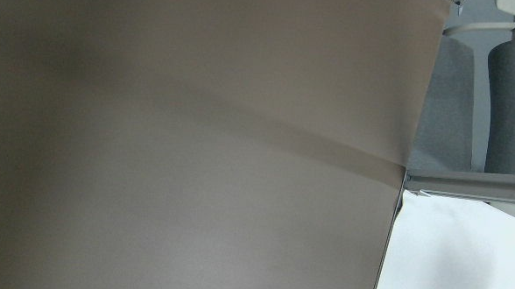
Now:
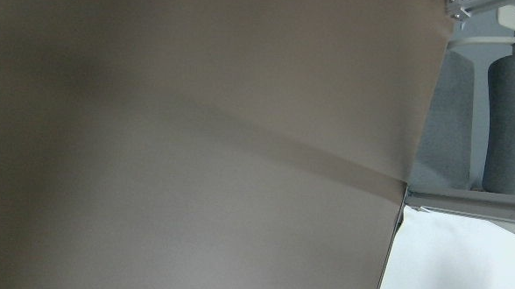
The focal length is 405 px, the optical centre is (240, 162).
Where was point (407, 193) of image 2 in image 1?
[406, 177]
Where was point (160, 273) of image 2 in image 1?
[156, 260]
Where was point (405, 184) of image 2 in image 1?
[403, 168]
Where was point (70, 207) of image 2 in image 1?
[63, 194]
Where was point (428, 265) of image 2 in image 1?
[429, 251]
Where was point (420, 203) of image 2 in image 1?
[420, 187]
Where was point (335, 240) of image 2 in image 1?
[334, 225]
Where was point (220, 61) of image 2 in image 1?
[212, 46]
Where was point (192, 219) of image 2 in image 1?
[187, 205]
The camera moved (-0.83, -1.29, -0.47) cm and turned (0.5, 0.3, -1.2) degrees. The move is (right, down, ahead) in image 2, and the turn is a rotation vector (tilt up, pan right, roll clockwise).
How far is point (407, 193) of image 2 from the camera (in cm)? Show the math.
In image 1: (406, 177)
Lens distortion: small
Corrected for the turn = (406, 177) rotated by (-0.5, -0.3, 1.2) degrees = (403, 184)
Parallax in y = 184 - 193 = -9 px, too small to triangulate
Depth ≈ 62.8 cm
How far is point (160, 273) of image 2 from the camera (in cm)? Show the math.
In image 1: (156, 260)
Lens distortion: small
Corrected for the turn = (156, 260) rotated by (-0.5, -0.3, 1.2) degrees = (152, 262)
Parallax in y = 262 - 273 = -11 px
Pixels from centre = 262 - 162 = 100 px
Depth = (focal length · move down - pixels from centre · move ahead) / parallax = (405 · (-1.29) - 100 · (-0.47)) / (-11) = (-522.45 - (-47)) / (-11) = -475.45 / (-11) = 43.2 cm
